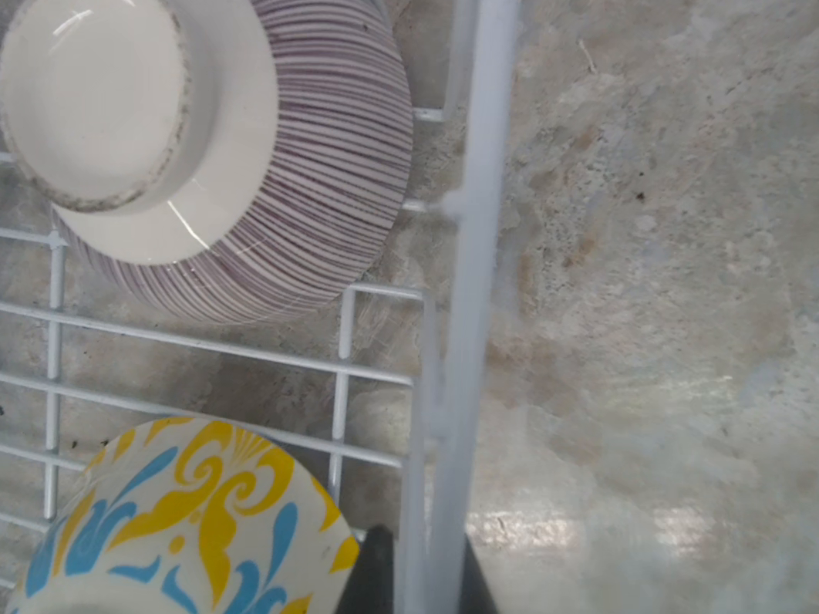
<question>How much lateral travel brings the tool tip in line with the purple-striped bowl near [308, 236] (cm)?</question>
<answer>2.6cm to the left</answer>
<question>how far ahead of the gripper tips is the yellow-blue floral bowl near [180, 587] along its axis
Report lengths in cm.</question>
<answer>2.3cm</answer>
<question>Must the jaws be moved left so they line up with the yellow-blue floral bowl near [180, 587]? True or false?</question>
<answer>true</answer>
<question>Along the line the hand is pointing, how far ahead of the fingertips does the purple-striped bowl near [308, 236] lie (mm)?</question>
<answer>59mm</answer>
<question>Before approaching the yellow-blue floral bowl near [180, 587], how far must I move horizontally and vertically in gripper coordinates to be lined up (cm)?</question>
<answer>5.9cm to the left, then 4.3cm down</answer>
